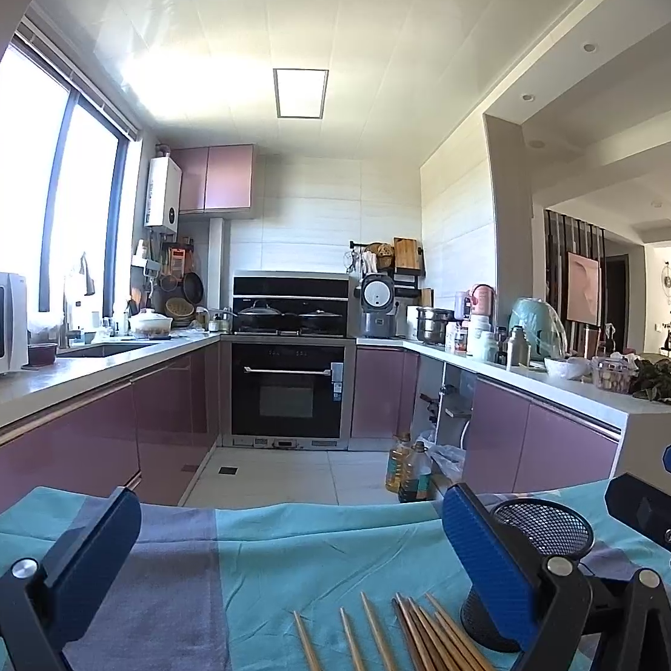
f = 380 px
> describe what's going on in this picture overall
it's a daylit kitchen with glossy cabinets, pale tiled walls and counters crowded with cookware and containers. in the foreground, two dark gripper jaws reach over a table covered with a striped cloth, where some thin wooden sticks and a mesh holder sit. no people are visible.
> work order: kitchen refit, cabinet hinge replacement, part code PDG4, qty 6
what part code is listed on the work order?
the part code listed is PDG4.
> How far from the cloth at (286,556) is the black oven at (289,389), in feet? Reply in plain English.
Going straight from the black oven at (289,389) to the cloth at (286,556) covers 7 ft.
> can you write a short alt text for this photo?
a robot's grippers over a cloth-covered table with wooden sticks, facing a bright u-shaped kitchen.
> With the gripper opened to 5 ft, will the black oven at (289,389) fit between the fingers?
yes
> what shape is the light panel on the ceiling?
rectangular, close to square
